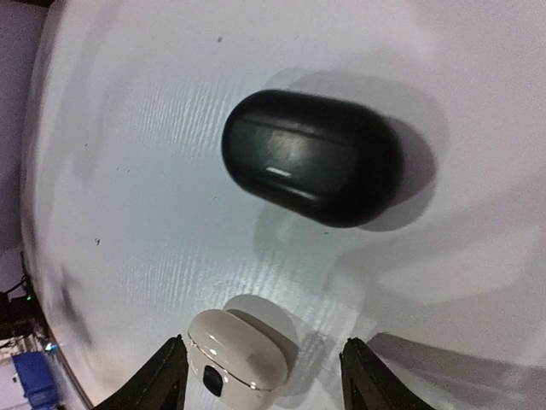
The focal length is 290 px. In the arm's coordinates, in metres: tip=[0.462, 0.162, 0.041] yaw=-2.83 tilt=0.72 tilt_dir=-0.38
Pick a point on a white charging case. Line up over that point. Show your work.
White charging case: at (235, 360)
Going straight down, the gripper lands at: (301, 328)
Error right in the picture ≈ -0.017 m
Error up in the picture ≈ -0.010 m
Picture right, in the arm's axes = (cos(yaw), sin(yaw)) = (cos(-2.83), sin(-2.83)) = (-0.952, -0.307)
Picture up, in the arm's axes = (-sin(yaw), cos(yaw)) = (0.307, -0.952)
Move = error right × picture right + error up × picture up = -0.017 × (-0.952, -0.307) + (-0.010) × (0.307, -0.952) = (0.013, 0.015) m
Target = tip + move = (0.462, 0.162) + (0.013, 0.015) = (0.475, 0.177) m
Length of the move = √(0.013² + 0.015²) = 0.01985 m
Lined up already (within 0.02 m)? 0.01985 < 0.02, so yes
